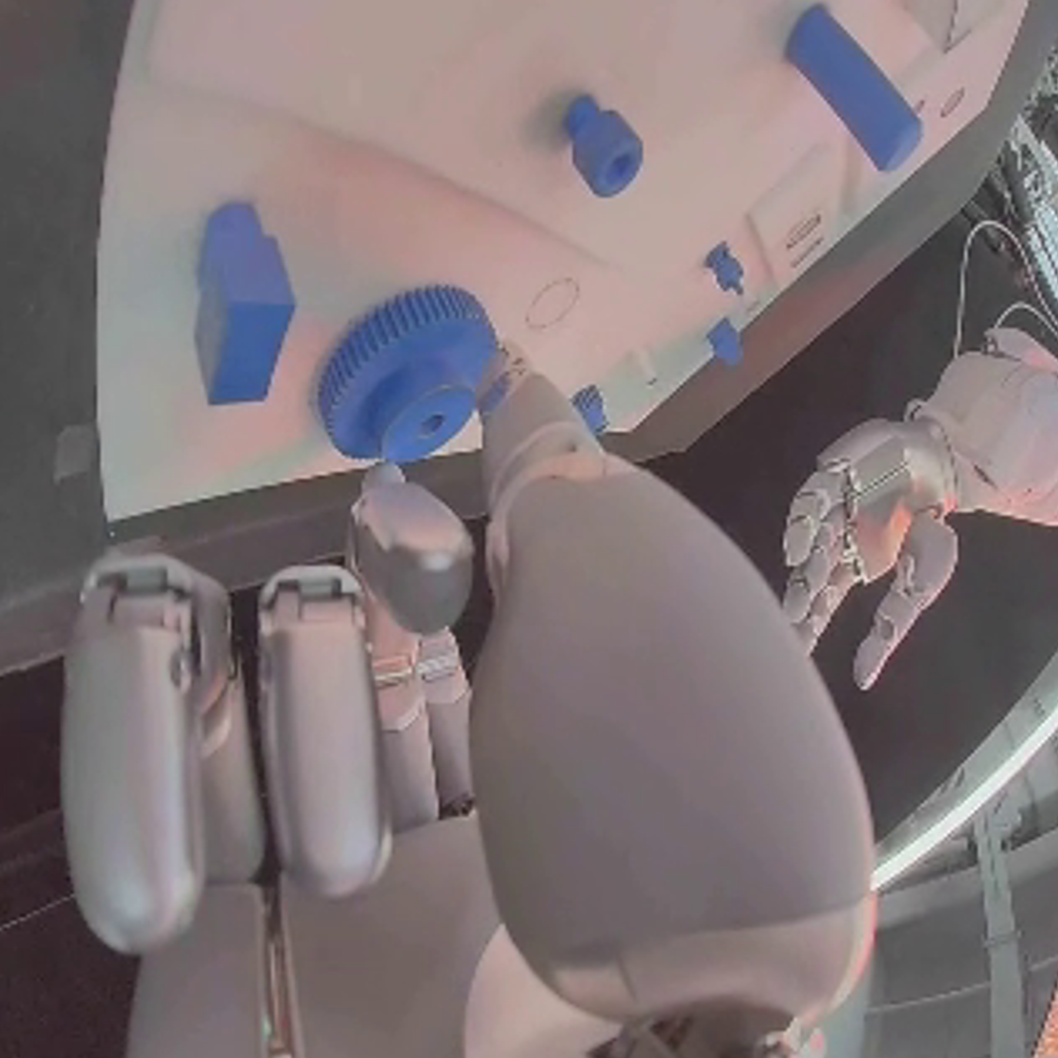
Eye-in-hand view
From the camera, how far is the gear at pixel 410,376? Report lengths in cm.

14

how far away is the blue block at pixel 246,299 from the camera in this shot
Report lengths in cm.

6

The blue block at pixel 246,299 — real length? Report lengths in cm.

3

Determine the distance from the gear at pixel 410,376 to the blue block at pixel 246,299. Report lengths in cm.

8

